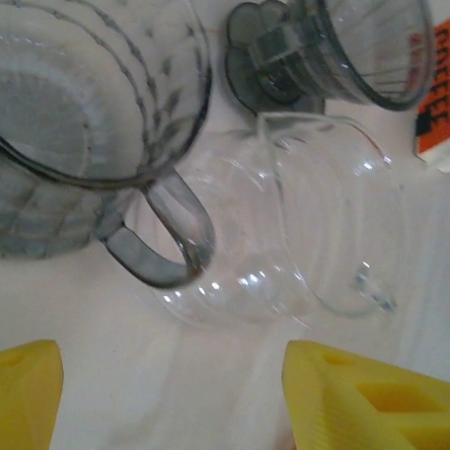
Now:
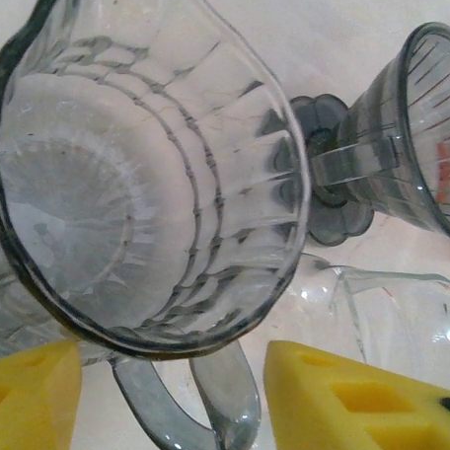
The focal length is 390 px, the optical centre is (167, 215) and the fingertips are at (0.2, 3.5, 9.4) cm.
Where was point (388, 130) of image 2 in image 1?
[310, 13]
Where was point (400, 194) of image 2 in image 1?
[328, 70]
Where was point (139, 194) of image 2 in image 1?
[88, 103]
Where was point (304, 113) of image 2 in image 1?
[252, 21]
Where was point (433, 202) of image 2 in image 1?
[354, 69]
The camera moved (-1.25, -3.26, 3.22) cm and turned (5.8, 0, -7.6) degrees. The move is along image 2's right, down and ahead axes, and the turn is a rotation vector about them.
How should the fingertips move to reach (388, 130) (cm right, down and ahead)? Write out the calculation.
Same point in image 1: (310, 13)
Lens distortion: small
Corrected for the turn = (310, 13) rotated by (-5.8, 0, 7.6) degrees = (326, 80)
Parallax in x = 326 - 388 = -62 px
Pixels from centre = 326 - 167 = 159 px
Depth = (focal length · move right - pixels from centre · move ahead) / parallax = (390 · (-1.25) - 159 · 3.22) / (-62) = (-487.5 - 511.98) / (-62) = -999.48 / (-62) = 16.1 cm
Right of the camera = (x - centre x) · depth / focal length = (388 - 167) · 16.1 / 390 = 9.1 cm
Down from the camera = (y - centre y) · depth / focal length = (130 - 215) · 16.1 / 390 = -3.5 cm
From the fingertips = (right, down, depth) - fingertips = (9.1, -3.5, 16.1) - (0.2, 3.5, 9.4) = (8.9, -7.0, 6.7) cm
Between the fingers? no
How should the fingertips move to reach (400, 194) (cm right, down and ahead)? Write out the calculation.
Same point in image 1: (328, 70)
Lens distortion: small
Corrected for the turn = (328, 70) rotated by (-5.8, 0, 7.6) degrees = (338, 135)
Parallax in x = 338 - 400 = -62 px
Pixels from centre = 338 - 167 = 171 px
Depth = (focal length · move right - pixels from centre · move ahead) / parallax = (390 · (-1.25) - 171 · 3.22) / (-62) = (-487.5 - 550.62) / (-62) = -1038.12 / (-62) = 16.7 cm
Right of the camera ≈ 10.1 cm
Down from the camera ≈ -0.9 cm
From the fingertips = (right, down, depth) - fingertips = (10.1, -0.9, 16.7) - (0.2, 3.5, 9.4) = (9.9, -4.4, 7.3) cm
Between the fingers? no
